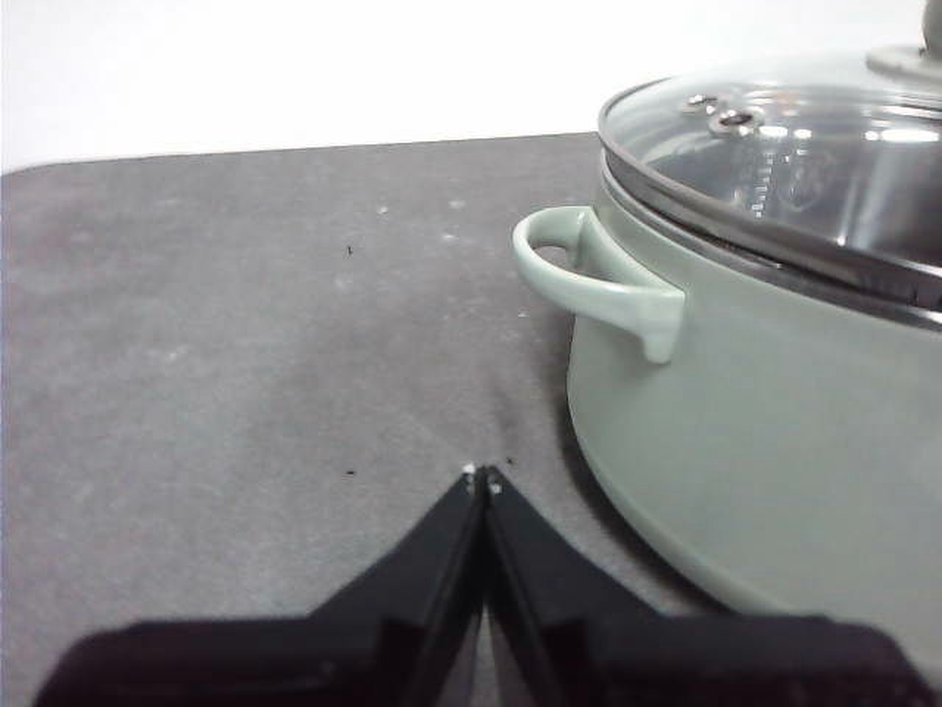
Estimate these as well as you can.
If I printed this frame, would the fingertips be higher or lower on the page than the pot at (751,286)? Lower
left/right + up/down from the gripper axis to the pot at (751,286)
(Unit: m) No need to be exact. 0.07 m to the right, 0.03 m up
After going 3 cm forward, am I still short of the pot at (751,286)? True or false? True
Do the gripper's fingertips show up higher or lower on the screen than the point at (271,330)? Lower
